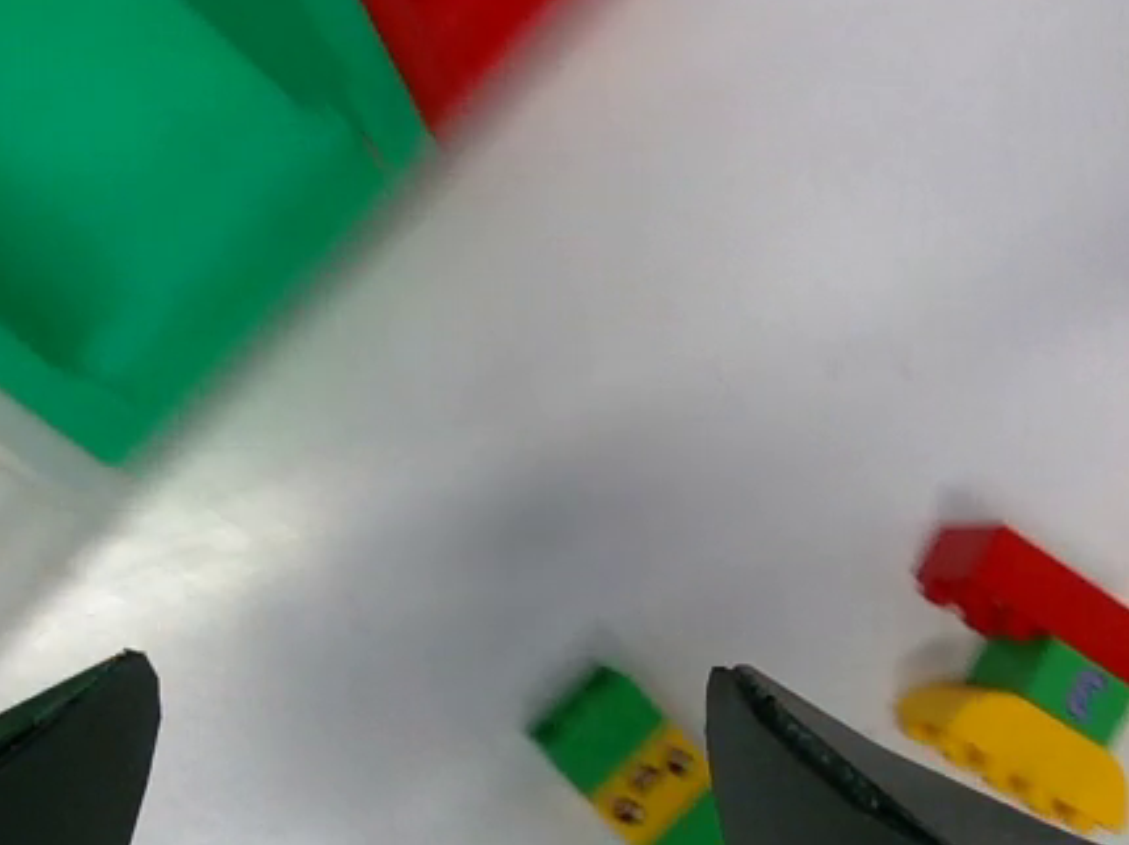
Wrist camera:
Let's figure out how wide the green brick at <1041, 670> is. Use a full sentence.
The span of the green brick at <1041, 670> from edge to edge is 0.7 in.
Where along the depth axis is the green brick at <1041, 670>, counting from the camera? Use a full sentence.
The range from the camera to the green brick at <1041, 670> is 11.0 in.
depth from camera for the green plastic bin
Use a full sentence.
The camera depth at the green plastic bin is 10.6 in.
